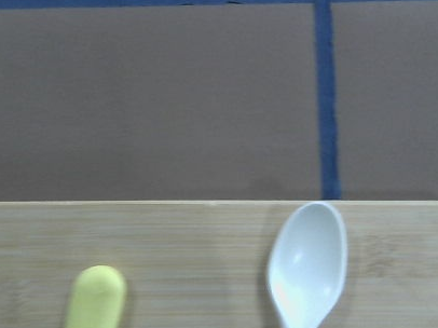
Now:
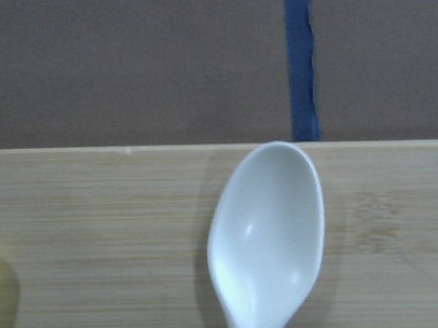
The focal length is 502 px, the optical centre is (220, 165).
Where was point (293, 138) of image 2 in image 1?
[323, 196]
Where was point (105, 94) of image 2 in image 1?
[191, 161]
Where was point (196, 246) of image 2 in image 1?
[258, 270]
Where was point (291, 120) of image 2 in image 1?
[321, 183]
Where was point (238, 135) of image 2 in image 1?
[284, 193]
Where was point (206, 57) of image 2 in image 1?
[262, 138]
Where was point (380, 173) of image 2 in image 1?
[382, 223]
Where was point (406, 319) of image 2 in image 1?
[399, 323]
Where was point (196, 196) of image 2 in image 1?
[258, 236]
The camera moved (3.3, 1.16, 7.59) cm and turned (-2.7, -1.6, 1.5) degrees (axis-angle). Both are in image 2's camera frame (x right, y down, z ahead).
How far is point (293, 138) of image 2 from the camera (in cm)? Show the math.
In image 1: (323, 196)
Lens distortion: small
Without the rotation = (323, 196) rotated by (2.7, 1.6, -1.5) degrees = (338, 170)
Disparity in x = 338 − 293 = 45 px
Pixels from centre = 338 − 220 = 118 px
Depth = (focal length × move right − pixels from centre × move ahead) ÷ disparity = (502 × 3.3 − 118 × 7.59) ÷ 45 = (1656.6 − 895.62) ÷ 45 = 760.98 ÷ 45 = 16.9 cm
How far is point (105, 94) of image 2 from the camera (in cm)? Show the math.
In image 1: (191, 161)
Lens distortion: small
Without the rotation = (191, 161) rotated by (2.7, 1.6, -1.5) degrees = (205, 138)
Disparity in x = 205 − 105 = 100 px
Pixels from centre = 205 − 220 = -15 px
Depth = (focal length × move right − pixels from centre × move ahead) ÷ disparity = (502 × 3.3 − (-15) × 7.59) ÷ 100 = (1656.6 − (-113.85)) ÷ 100 = 1770.45 ÷ 100 = 17.7 cm
